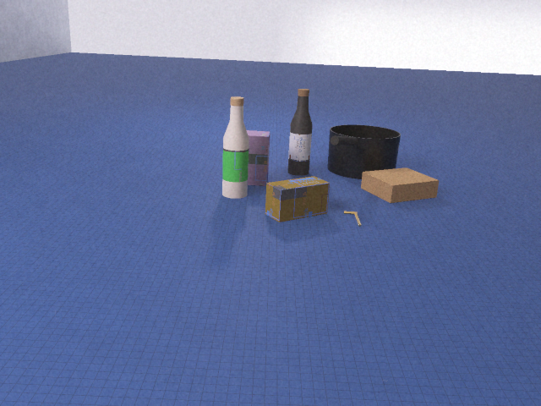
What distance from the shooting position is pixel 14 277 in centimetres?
81.5

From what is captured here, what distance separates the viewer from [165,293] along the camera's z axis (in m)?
0.792

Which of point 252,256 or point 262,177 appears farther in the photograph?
point 262,177

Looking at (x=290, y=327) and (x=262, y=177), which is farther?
(x=262, y=177)

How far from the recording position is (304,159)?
1.428 meters

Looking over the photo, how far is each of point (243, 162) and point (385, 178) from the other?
35.5cm

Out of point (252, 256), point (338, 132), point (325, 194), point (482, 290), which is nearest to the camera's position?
point (482, 290)

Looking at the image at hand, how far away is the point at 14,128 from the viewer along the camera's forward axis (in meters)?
1.851

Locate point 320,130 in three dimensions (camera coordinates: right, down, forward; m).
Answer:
(0.199, -0.287, 2.068)

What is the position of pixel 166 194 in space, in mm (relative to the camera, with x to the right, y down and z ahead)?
(-246, -19, 1230)

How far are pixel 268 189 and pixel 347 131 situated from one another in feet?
1.822

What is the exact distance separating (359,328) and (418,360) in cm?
9.3

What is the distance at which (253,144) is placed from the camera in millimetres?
1297

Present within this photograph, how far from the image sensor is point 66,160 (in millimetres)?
1479

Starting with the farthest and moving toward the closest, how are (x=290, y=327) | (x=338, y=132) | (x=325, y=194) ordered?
1. (x=338, y=132)
2. (x=325, y=194)
3. (x=290, y=327)

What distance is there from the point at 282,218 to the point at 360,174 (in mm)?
416

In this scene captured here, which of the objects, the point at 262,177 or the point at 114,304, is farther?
the point at 262,177

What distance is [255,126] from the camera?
208.9 centimetres

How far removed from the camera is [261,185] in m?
1.331

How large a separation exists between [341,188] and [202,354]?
781 mm

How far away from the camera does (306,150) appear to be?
4.664ft

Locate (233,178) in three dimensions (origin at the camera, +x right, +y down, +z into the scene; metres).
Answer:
(-0.085, -0.058, 1.212)

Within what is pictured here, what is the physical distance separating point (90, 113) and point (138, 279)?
5.068 feet
